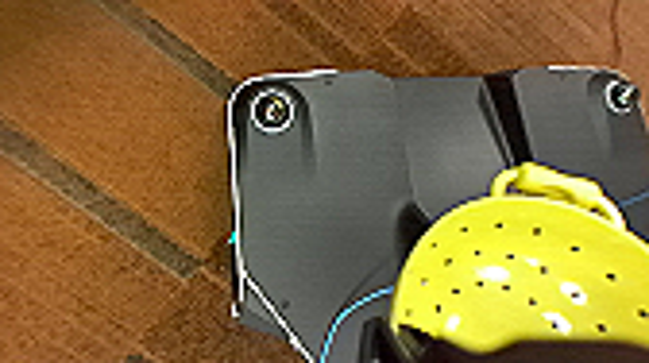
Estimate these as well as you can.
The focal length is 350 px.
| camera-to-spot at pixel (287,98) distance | 45.0 centimeters |
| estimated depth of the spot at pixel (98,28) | 67.3 centimeters |
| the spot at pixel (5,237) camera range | 61.4 centimeters |
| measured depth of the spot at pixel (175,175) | 67.5 centimeters |
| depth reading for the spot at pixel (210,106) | 70.0 centimeters |
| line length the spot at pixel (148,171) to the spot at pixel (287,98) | 37.0 centimeters |
